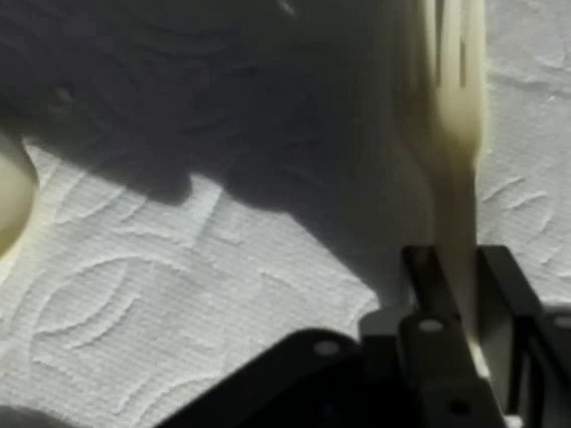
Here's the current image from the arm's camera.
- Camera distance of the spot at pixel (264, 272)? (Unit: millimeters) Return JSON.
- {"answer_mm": 183}
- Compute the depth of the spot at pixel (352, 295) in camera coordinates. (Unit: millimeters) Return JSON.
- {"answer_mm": 182}
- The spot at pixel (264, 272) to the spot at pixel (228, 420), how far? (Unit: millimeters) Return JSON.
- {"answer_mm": 82}
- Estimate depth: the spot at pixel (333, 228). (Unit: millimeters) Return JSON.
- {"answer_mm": 185}
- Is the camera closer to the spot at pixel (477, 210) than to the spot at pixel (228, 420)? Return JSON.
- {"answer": false}
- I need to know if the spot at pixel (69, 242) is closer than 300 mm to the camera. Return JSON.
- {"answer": true}
